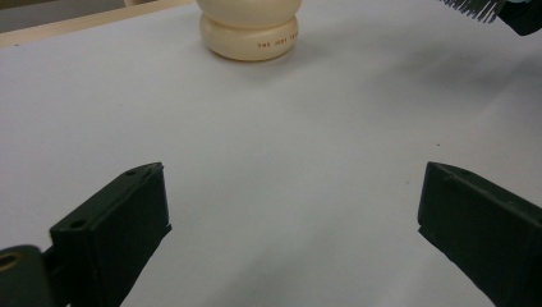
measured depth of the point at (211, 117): 22.1cm
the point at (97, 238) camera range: 6.1cm
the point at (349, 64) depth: 29.0cm
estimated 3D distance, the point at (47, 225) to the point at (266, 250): 12.1cm
